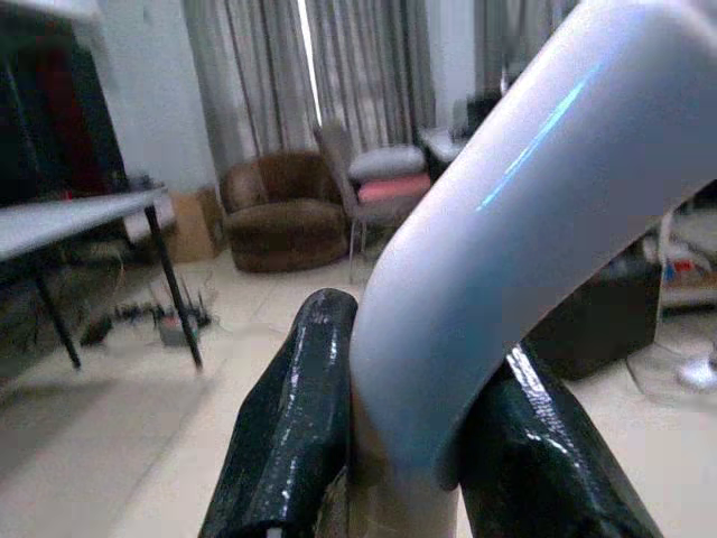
- the spot at x=485, y=123 distance to camera: 7 centimeters
- the spot at x=511, y=147 depth: 6 centimeters
- the spot at x=456, y=361 depth value: 6 centimeters
- the spot at x=401, y=242 range from camera: 7 centimeters
- depth to the spot at x=314, y=371: 6 centimeters
- distance the spot at x=456, y=361 to the spot at x=511, y=147: 3 centimeters
